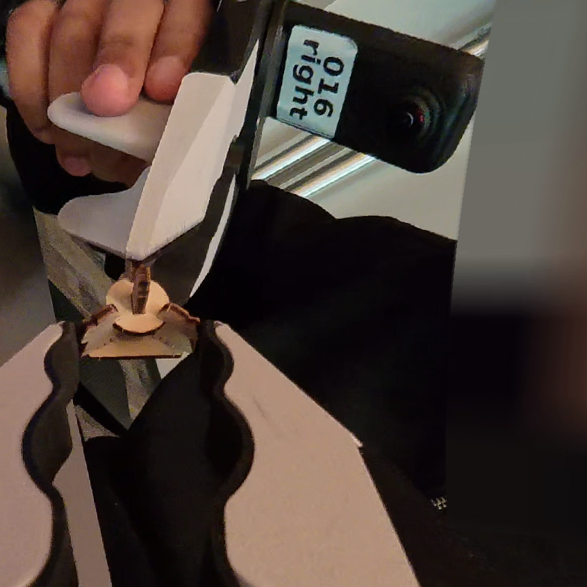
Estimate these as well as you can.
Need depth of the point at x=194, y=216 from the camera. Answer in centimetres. 15.9 centimetres
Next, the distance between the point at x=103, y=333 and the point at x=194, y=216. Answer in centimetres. 4.2 centimetres
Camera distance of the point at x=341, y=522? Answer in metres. 0.080 metres
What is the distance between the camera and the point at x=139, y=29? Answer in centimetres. 20.4 centimetres
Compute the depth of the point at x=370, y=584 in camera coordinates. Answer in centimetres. 7.1 centimetres
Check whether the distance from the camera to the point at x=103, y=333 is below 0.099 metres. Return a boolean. false
